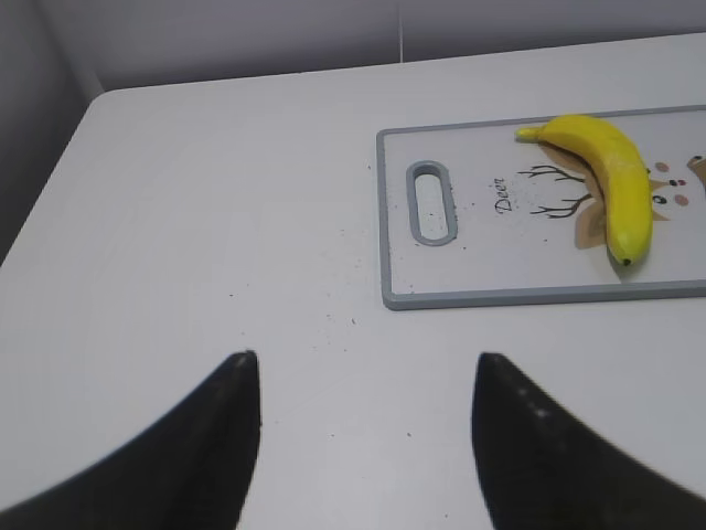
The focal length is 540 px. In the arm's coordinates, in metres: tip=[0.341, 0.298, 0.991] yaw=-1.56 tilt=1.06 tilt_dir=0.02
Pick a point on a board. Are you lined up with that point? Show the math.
Board: pixel (496, 289)
Spot straight below the gripper: below the picture
Offset right in the picture ≈ 0.101 m
Offset up in the picture ≈ 0.198 m
Picture right, in the arm's axes = (cos(yaw), sin(yaw)) = (cos(-1.56), sin(-1.56)) = (0.011, -1.000)
Picture up, in the arm's axes = (-sin(yaw), cos(yaw)) = (1.000, 0.011)
Move = offset right · picture right + offset up · picture up = 0.101 · (0.011, -1.000) + 0.198 · (1.000, 0.011) = (0.199, -0.099) m
New position = tip + move = (0.341, 0.298) + (0.199, -0.099) = (0.540, 0.199) m
Length of the move = √(0.199² + (-0.099)²) = 0.222 m
Lined up (within 0.02 m)? 0.222 ≥ 0.02, so no
